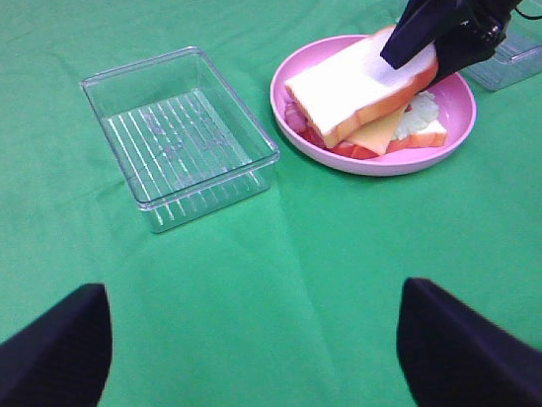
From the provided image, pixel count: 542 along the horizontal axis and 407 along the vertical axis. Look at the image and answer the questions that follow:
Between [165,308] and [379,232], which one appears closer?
[165,308]

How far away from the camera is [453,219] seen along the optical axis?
0.450m

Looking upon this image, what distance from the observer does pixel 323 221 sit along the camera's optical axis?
0.445 m

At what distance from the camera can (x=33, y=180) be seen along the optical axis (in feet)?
1.537

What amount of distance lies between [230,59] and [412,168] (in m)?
0.270

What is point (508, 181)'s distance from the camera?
0.482 m

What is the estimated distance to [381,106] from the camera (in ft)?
1.521

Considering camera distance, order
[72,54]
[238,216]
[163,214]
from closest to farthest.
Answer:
[163,214] < [238,216] < [72,54]

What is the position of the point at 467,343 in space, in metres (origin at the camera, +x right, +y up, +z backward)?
(0.035, -0.025, -0.090)

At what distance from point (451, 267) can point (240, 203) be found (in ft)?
0.626

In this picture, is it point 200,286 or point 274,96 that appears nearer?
point 200,286

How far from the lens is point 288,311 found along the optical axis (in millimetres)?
389

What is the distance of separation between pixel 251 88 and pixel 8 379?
0.514 m

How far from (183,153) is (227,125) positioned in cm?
5.9

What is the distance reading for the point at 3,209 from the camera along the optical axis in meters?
0.445

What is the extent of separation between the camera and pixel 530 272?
418mm

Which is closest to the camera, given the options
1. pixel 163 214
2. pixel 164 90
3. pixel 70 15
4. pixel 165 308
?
pixel 165 308

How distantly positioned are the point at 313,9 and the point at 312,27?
0.046 meters

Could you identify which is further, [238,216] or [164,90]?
[164,90]

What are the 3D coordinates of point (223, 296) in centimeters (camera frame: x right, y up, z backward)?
(-3.8, -7.5, -39.6)

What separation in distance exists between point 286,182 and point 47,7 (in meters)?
0.459

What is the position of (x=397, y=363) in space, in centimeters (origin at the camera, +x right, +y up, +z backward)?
(9.2, -11.6, -36.7)

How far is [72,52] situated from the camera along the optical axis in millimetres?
602
